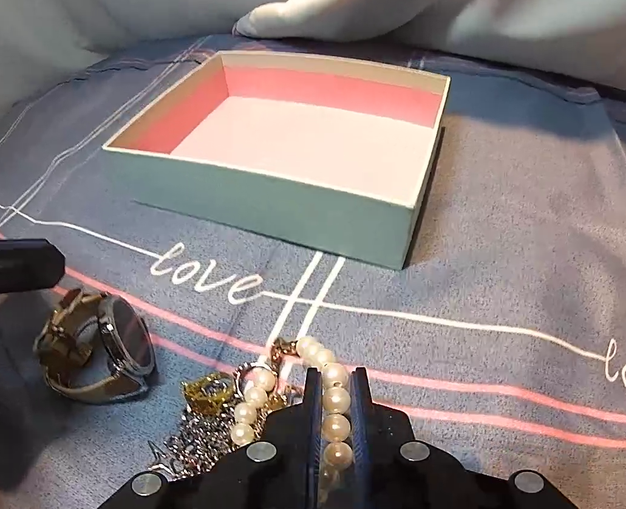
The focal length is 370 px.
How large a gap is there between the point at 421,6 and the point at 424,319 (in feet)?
1.00

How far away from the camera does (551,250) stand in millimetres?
185

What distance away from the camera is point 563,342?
149mm

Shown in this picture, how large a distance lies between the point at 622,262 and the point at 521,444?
0.445 ft

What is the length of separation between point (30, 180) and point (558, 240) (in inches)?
18.63

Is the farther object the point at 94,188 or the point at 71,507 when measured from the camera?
the point at 94,188

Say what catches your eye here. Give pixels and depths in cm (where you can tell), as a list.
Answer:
- wristwatch [122,343]: 14.9 cm
- open box [274,206]: 19.6 cm
- silver chain [189,446]
- pearl bracelet [316,349]
- white duvet [365,12]: 30.6 cm

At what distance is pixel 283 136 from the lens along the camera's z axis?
282 mm

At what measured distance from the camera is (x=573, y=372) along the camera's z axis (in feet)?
0.46

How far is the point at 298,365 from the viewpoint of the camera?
16.7 centimetres

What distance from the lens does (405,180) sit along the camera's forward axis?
24.2 centimetres

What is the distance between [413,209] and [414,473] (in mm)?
117

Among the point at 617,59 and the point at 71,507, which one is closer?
the point at 71,507

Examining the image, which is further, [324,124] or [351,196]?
[324,124]

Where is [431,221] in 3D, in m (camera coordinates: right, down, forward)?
(0.069, -0.020, 0.213)

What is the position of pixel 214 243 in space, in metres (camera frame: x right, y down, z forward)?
(-0.058, -0.007, 0.215)

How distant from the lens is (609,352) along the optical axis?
14.2cm

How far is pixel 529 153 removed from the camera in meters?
0.24
